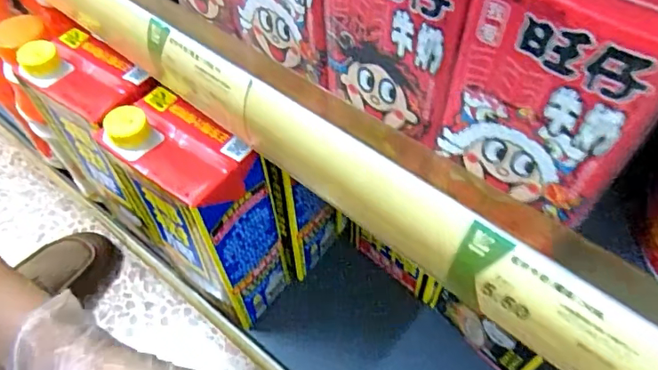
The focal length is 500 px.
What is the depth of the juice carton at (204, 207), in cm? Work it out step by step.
Opposite edges: (112, 109), (287, 285)
True size: about 18.3 cm
Apparent size = sqrt((287 - 112)^2 + (285 - 109)^2) = 248 px
Distance = focal length * true size / apparent size = 500 * 18.3 / 248 = 36.9 cm
